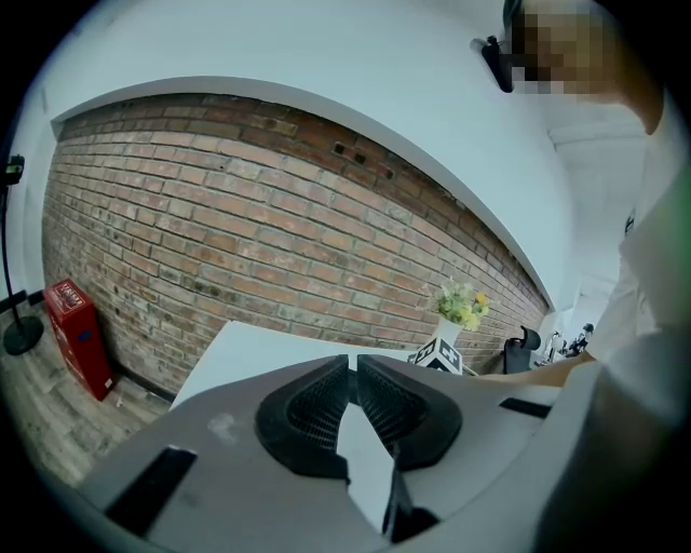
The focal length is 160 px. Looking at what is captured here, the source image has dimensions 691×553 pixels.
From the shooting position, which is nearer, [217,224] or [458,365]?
[458,365]

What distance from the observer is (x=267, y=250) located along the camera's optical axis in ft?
1.588

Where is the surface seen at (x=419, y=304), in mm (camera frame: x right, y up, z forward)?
(314, -125, 682)

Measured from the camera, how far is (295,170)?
17.57 inches

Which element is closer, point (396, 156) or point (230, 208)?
point (230, 208)

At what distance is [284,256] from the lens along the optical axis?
1.649 ft

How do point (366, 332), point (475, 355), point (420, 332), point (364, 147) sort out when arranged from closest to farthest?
point (364, 147) < point (366, 332) < point (420, 332) < point (475, 355)

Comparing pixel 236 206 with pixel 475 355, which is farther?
pixel 475 355

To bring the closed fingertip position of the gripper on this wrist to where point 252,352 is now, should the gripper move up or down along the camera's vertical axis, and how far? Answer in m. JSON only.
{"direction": "down", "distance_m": 0.144}

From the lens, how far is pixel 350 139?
1.499 feet

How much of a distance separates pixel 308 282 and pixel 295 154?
42.0cm

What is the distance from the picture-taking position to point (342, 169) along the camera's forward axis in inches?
18.87

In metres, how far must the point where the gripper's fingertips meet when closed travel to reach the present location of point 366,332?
0.569

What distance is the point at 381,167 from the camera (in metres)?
0.506

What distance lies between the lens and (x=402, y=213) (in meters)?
0.565

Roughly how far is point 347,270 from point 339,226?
153 mm

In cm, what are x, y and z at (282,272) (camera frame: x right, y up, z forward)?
(-21.6, 1.0, 51.1)

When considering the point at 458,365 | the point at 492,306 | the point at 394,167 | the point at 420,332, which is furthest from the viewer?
the point at 492,306

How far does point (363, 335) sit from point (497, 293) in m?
0.940

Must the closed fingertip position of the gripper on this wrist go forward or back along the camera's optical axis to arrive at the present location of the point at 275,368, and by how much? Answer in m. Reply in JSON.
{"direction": "forward", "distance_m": 0.235}

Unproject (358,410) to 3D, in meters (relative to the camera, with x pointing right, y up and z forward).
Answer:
(0.024, -0.305, 0.305)

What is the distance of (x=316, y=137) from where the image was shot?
43.2 centimetres

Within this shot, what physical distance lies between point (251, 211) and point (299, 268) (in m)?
0.239

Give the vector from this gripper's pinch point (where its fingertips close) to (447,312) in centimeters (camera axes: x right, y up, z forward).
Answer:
(27.0, -5.0, 30.2)

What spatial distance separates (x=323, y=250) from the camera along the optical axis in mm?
528

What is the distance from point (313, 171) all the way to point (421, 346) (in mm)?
892

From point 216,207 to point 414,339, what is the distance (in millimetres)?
953
